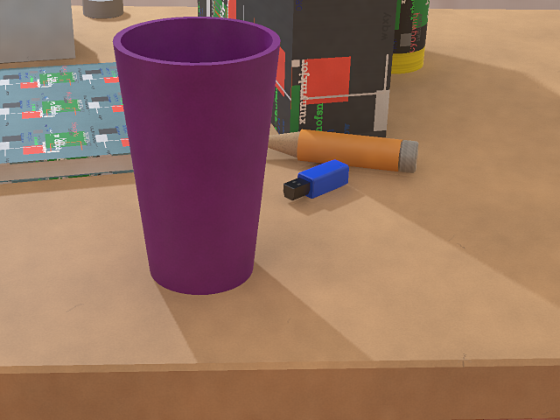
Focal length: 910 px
[request] Camera distance of the cap at [102, 9]?
[reply] Approximately 30.0 inches.
[request] Camera distance of the marker at [348, 150]?
[reply] Approximately 19.6 inches.
[request] Camera distance of the plug at [318, 180]?
[reply] Approximately 18.5 inches.
[request] Camera distance of the cup at [199, 143]?
[reply] Approximately 13.7 inches.
[request] Camera distance of the surface at [168, 253]?
[reply] Approximately 15.0 inches.
[request] Camera distance of the surface at [129, 118]?
[reply] Approximately 14.1 inches.
[request] Where along the depth axis is the surface at [463, 84], counting from the camera?
[reply] Approximately 25.1 inches.
